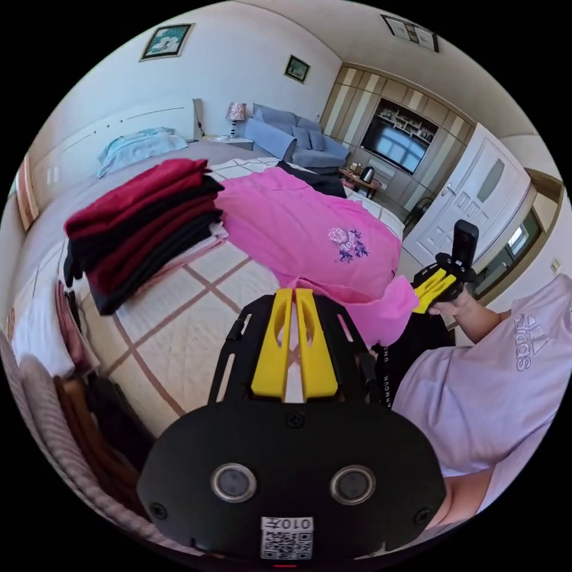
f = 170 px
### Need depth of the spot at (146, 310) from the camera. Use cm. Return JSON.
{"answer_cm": 23.7}

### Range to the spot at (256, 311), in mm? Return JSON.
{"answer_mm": 99}

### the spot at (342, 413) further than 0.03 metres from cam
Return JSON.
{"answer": true}

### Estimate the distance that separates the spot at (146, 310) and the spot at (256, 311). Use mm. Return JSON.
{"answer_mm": 273}

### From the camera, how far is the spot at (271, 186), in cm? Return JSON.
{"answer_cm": 60.1}

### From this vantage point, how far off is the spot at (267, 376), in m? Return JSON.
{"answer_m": 0.067}

